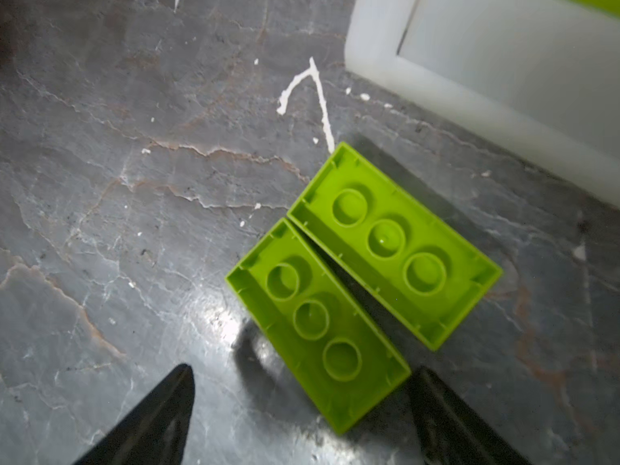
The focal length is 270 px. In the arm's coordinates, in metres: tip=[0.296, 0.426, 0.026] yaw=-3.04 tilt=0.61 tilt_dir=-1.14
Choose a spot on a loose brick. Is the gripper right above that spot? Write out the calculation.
Loose brick: at (319, 329)
Going straight down, the gripper lands at: (302, 377)
Error right in the picture ≈ 0.006 m
Error up in the picture ≈ 0.016 m
Picture right, in the arm's axes = (cos(yaw), sin(yaw)) = (cos(-3.04), sin(-3.04)) = (-0.995, -0.101)
Picture up, in the arm's axes = (-sin(yaw), cos(yaw)) = (0.101, -0.995)
Move = error right * picture right + error up * picture up = 0.006 * (-0.995, -0.101) + 0.016 * (0.101, -0.995) = (-0.004, -0.017) m
Target = tip + move = (0.296, 0.426) + (-0.004, -0.017) = (0.292, 0.409) m
Length of the move = sqrt((-0.004)^2 + (-0.017)^2) = 0.017 m
Lined up (within 0.02 m)? 0.017 < 0.02, so yes
